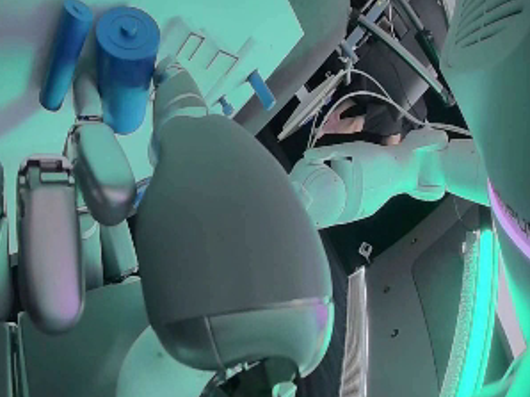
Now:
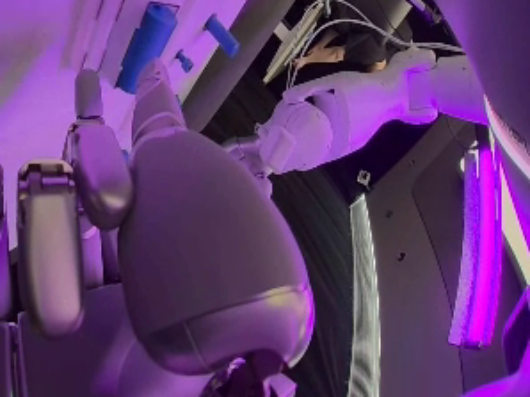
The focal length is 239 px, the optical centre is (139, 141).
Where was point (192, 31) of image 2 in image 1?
[237, 80]
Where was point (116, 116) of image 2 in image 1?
hidden
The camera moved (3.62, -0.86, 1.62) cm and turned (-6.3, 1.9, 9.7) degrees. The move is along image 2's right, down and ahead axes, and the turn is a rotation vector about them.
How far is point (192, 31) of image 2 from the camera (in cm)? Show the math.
In image 1: (237, 80)
Lens distortion: too large to triangulate
Depth by eye ≈ 24.4 cm
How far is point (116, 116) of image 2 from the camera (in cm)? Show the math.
In image 1: hidden, so can't triangulate
Depth by eye ≈ 27.4 cm
